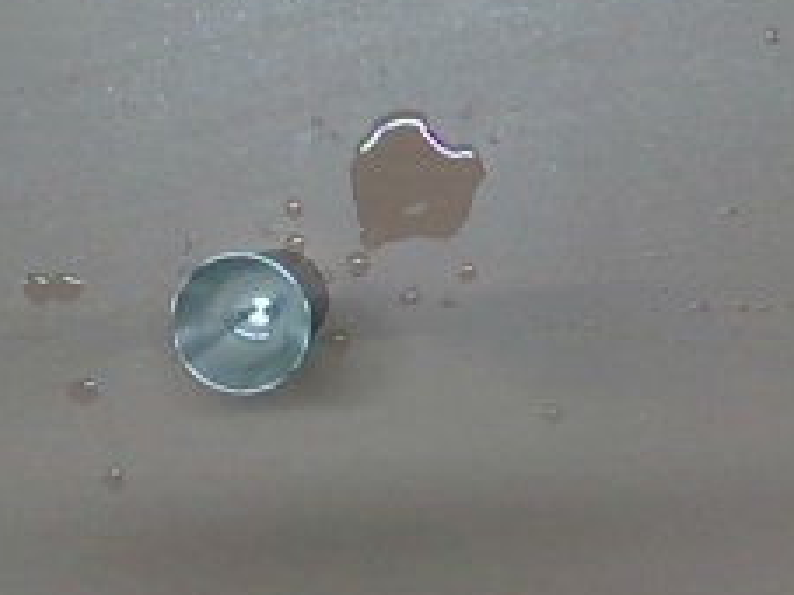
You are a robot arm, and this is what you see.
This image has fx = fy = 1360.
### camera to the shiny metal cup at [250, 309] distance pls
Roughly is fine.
Maybe 552 mm.

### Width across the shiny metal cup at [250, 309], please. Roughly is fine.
roughly 62 mm

